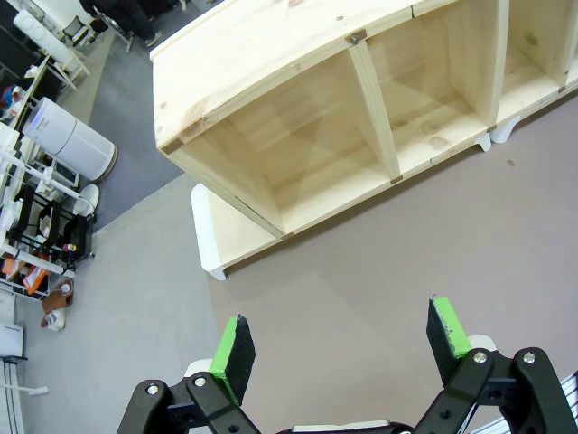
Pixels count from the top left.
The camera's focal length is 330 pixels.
proximity winner pixel (x=517, y=350) vs pixel (x=60, y=243):
pixel (x=517, y=350)
proximity winner pixel (x=141, y=51) vs pixel (x=18, y=293):
pixel (x=18, y=293)
proximity winner pixel (x=65, y=155) vs pixel (x=44, y=39):
pixel (x=65, y=155)
